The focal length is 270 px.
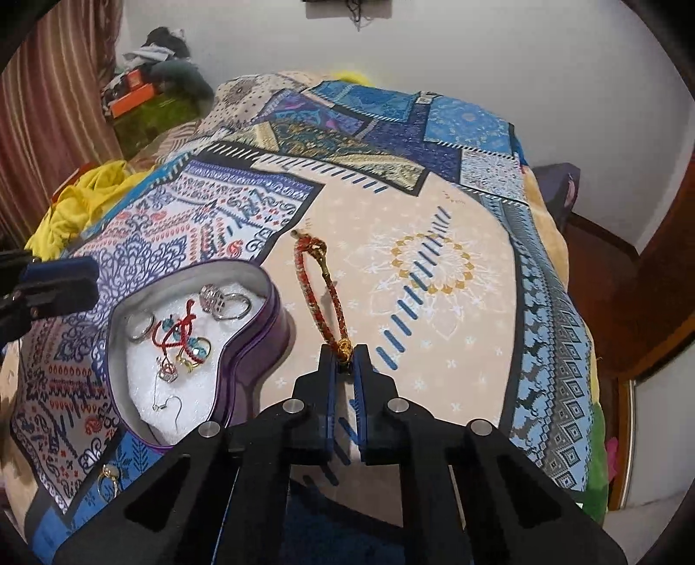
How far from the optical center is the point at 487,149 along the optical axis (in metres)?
0.428

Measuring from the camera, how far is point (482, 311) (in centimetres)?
13.5

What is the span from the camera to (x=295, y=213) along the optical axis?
20.5 centimetres

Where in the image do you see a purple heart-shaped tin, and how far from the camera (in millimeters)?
(256, 343), 108 millimeters

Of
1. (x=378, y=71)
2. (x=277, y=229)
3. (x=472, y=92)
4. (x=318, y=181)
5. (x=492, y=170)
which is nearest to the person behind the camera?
(x=277, y=229)

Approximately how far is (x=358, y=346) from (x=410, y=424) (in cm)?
5.2

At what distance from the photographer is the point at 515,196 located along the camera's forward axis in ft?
1.163

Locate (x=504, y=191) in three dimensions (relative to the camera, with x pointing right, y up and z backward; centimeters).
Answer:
(27.7, 16.0, -36.5)

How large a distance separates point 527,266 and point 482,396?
0.117 metres

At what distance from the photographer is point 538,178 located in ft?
3.017

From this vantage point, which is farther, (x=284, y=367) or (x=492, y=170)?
(x=492, y=170)

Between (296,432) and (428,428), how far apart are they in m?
0.038

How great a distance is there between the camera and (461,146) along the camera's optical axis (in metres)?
0.442

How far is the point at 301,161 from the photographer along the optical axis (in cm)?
23.3

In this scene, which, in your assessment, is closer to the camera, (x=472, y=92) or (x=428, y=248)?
(x=428, y=248)

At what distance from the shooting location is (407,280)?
0.153 m

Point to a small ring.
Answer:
(107, 480)

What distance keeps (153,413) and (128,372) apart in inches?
1.12

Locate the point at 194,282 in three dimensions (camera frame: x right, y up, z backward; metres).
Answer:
(-0.077, 0.003, -0.129)
